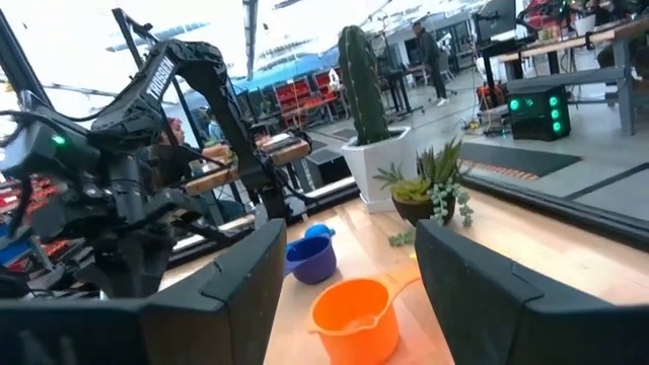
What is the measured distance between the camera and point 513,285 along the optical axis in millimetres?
63

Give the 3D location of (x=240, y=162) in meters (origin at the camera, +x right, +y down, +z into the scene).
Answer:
(-0.179, -0.042, 0.709)

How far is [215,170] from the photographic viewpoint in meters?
2.129

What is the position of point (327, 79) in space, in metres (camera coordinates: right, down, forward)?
(0.049, -1.580, 5.049)

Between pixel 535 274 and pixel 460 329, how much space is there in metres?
0.023

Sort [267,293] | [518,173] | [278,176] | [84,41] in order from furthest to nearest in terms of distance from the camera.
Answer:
[84,41]
[518,173]
[278,176]
[267,293]

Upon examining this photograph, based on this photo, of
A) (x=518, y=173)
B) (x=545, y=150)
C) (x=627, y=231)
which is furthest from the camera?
(x=545, y=150)

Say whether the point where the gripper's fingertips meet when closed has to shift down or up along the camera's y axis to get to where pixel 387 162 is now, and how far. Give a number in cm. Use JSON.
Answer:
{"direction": "up", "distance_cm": 5.4}

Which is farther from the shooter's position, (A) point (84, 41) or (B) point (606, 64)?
(A) point (84, 41)

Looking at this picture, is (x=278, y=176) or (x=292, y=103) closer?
(x=278, y=176)

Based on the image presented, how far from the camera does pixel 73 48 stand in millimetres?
4079

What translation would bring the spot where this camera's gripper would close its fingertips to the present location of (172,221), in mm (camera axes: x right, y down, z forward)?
(-180, 26, 257)

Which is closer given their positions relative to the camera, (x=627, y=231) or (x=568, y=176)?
(x=627, y=231)

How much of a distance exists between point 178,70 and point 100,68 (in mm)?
4685

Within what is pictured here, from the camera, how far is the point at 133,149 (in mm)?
417

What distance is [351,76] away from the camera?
23.58 inches

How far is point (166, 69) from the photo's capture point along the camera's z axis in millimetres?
514

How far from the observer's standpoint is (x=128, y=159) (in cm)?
40.7

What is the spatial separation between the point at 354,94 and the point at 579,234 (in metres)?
0.405

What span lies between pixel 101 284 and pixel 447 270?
37.8 centimetres

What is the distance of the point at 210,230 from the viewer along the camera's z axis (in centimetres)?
75.1

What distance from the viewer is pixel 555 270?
354 millimetres

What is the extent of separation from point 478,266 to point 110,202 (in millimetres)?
373

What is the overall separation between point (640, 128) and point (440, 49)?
2868 millimetres

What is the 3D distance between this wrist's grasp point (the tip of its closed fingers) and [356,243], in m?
0.469

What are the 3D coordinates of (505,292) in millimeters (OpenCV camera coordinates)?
(35, 21, 62)

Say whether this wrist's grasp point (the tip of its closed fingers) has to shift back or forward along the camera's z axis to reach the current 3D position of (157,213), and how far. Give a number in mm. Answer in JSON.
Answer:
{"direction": "forward", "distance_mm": 229}
